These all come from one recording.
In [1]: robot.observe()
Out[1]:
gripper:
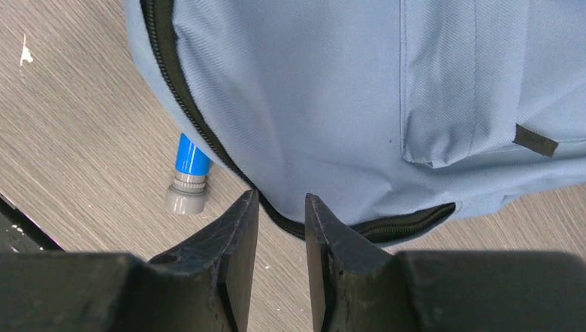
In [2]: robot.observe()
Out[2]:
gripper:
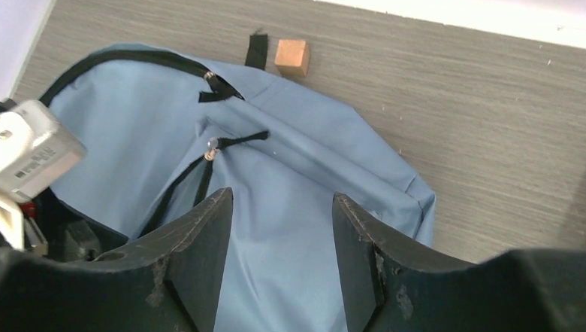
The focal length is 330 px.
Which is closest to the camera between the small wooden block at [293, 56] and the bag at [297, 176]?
the bag

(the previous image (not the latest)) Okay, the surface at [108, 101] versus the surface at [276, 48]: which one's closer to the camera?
the surface at [276, 48]

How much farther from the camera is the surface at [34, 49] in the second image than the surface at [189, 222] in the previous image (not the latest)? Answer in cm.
18.8 cm

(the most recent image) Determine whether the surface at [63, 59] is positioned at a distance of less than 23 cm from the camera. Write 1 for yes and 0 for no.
0

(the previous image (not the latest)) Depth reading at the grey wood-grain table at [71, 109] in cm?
26.0 cm

